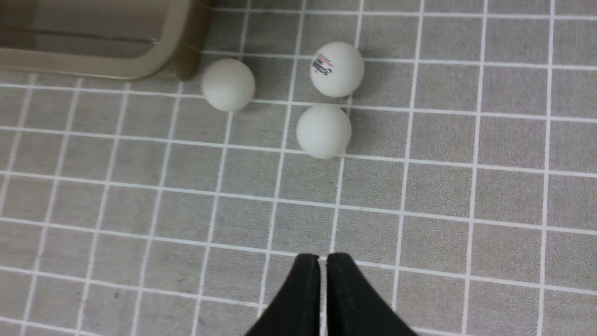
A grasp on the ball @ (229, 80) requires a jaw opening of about 4.1 centimetres.
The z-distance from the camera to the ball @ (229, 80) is 31.9 centimetres.
